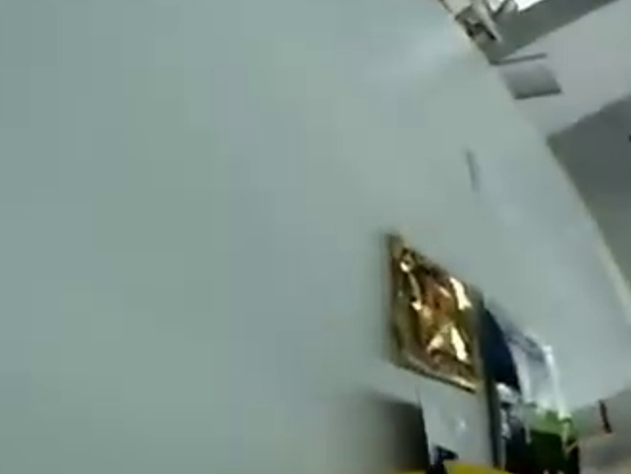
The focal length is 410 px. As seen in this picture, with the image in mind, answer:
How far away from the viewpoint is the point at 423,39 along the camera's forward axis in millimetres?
404

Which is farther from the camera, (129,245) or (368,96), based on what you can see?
(368,96)

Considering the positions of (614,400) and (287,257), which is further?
(614,400)

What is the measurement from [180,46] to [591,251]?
0.791m

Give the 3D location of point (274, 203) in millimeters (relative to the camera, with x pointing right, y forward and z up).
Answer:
(-14, 138, 11)

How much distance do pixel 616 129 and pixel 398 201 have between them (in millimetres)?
3547

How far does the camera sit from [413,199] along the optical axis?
208 mm

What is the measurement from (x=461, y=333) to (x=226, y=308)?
117 millimetres

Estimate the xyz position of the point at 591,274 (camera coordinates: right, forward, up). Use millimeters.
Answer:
(441, 543, -54)

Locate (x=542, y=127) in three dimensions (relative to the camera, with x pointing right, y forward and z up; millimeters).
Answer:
(1544, 2481, 828)

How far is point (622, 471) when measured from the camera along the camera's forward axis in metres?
0.162

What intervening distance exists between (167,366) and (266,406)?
0.094ft

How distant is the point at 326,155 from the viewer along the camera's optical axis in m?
0.171

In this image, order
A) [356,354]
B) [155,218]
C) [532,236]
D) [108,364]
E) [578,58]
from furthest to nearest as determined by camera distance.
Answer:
[578,58] → [532,236] → [356,354] → [155,218] → [108,364]

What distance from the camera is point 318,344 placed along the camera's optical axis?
121mm

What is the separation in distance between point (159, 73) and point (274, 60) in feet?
0.217

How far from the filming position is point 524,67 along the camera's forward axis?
1.274 metres

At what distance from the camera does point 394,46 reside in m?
0.314

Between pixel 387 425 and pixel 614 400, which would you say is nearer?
pixel 387 425

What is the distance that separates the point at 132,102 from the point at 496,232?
0.253m

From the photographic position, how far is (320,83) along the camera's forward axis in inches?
7.70

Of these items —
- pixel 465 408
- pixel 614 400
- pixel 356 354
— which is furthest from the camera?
pixel 614 400

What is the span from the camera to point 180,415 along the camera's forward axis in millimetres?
84
